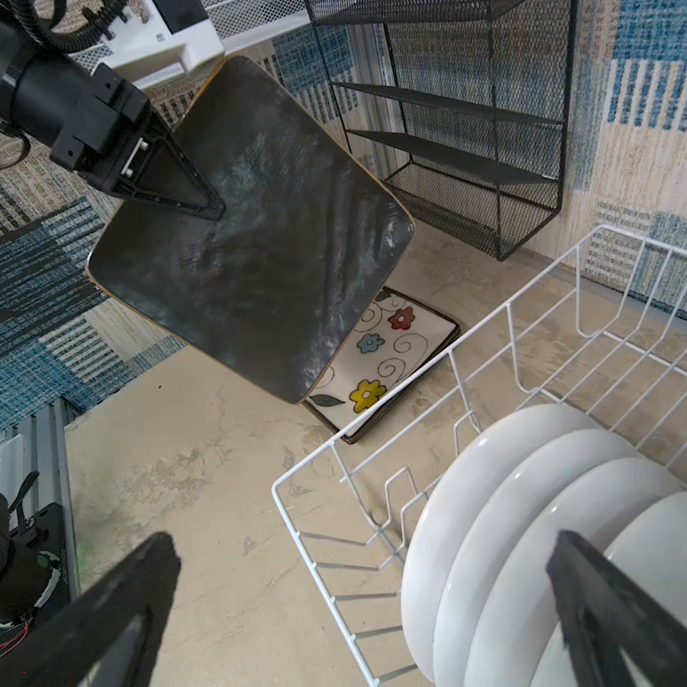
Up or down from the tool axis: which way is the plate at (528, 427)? Down
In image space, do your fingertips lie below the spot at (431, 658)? No
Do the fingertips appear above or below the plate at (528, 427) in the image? Below
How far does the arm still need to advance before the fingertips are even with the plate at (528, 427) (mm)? Approx. 123 millimeters
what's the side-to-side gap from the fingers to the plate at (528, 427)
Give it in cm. Right 10.1 centimeters
